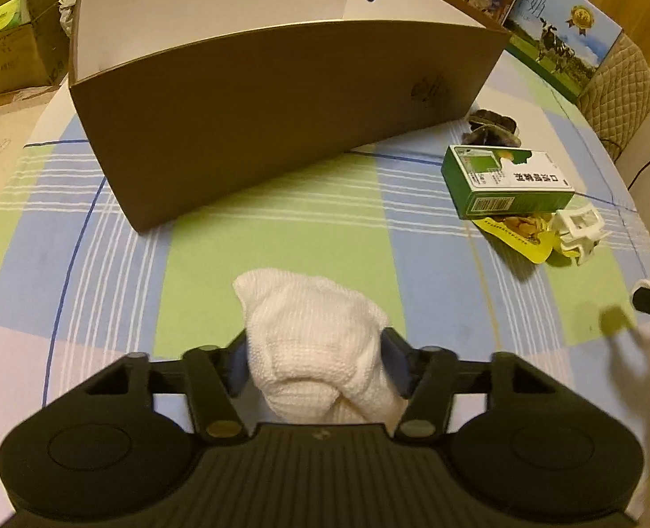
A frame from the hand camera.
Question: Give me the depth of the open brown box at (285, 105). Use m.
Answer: approx. 0.177m

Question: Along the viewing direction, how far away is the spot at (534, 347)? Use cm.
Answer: approx. 20.6cm

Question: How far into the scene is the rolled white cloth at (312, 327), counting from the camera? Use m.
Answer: approx. 0.137m

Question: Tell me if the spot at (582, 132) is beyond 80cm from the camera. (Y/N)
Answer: N

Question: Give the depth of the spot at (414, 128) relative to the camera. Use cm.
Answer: approx. 28.6cm

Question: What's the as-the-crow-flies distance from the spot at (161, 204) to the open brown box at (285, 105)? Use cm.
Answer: approx. 9.7cm

